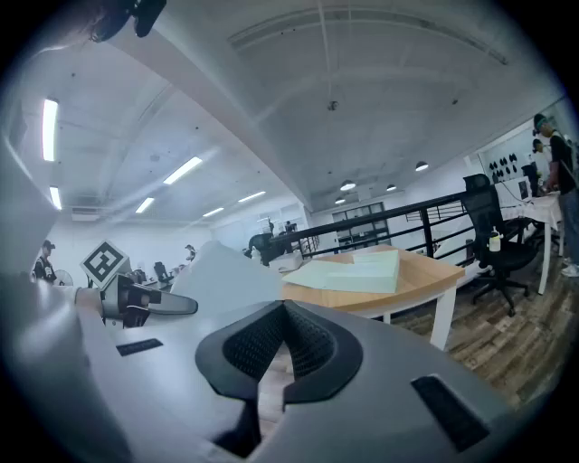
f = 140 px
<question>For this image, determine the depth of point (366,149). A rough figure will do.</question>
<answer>Point (366,149) sits about 381 centimeters away.</answer>
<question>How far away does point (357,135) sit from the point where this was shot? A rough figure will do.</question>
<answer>Approximately 318 centimeters.</answer>
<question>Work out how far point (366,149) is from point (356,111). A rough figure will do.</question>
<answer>Around 171 centimeters, point to point.</answer>
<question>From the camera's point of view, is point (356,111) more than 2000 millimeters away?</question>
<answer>yep</answer>
